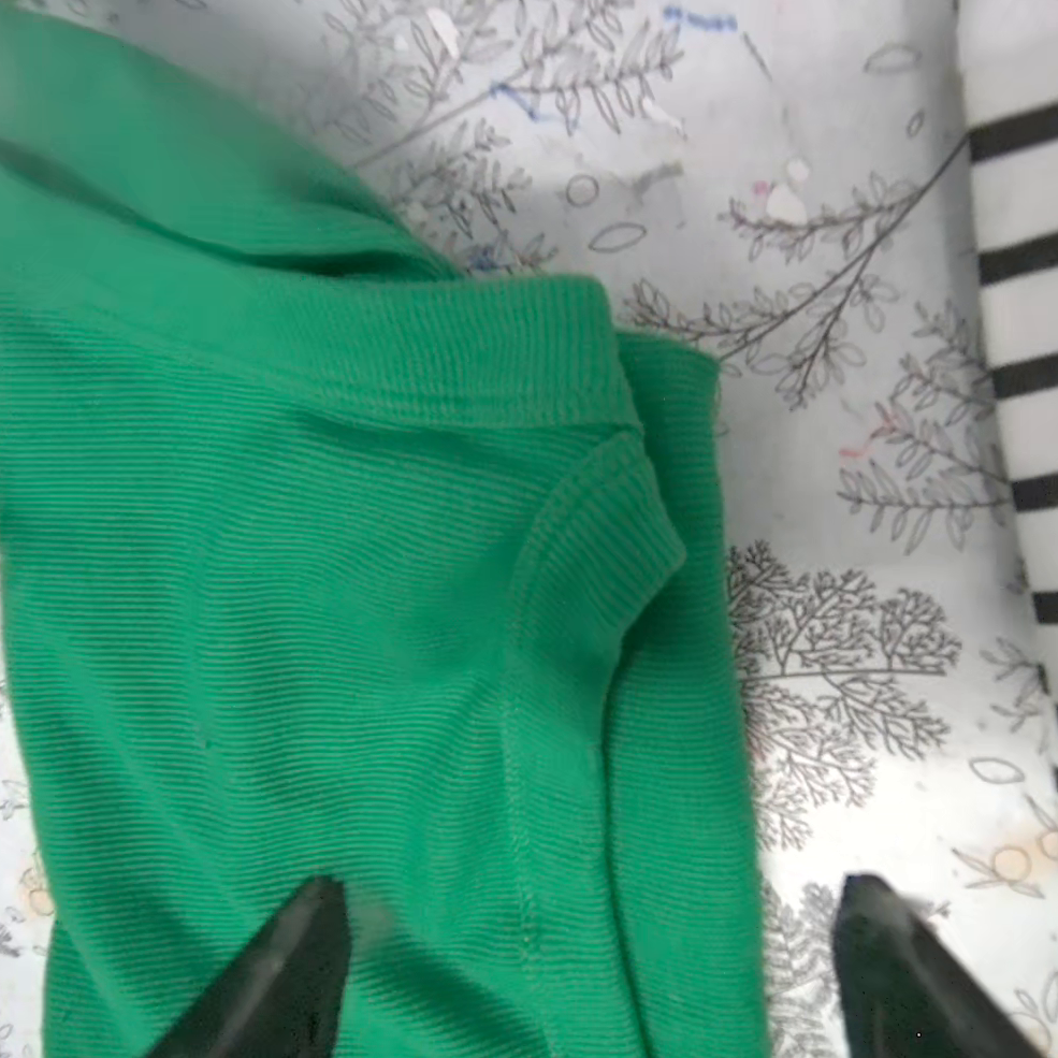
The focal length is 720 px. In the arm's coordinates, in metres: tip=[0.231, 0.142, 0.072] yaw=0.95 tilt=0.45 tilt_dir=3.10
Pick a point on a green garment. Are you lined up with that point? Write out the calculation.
Green garment: at (360, 501)
Where the gripper would land: (658, 759)
Gap right in the image ~ -0.056 m
Gap up in the image ~ 0.047 m
Image right, in the arm's axes = (cos(yaw), sin(yaw)) = (cos(0.95), sin(0.95)) = (0.582, 0.813)
Image up, in the arm's axes = (-sin(yaw), cos(yaw)) = (-0.813, 0.582)
Move = gap right * image right + gap up * image up = -0.056 * (0.582, 0.813) + 0.047 * (-0.813, 0.582) = (-0.071, -0.018) m
Target = tip + move = (0.231, 0.142) + (-0.071, -0.018) = (0.160, 0.124) m
Distance to move = sqrt((-0.071)**2 + (-0.018)**2) = 0.073 m
Lined up (within 0.02 m)? 0.073 >= 0.02, so no
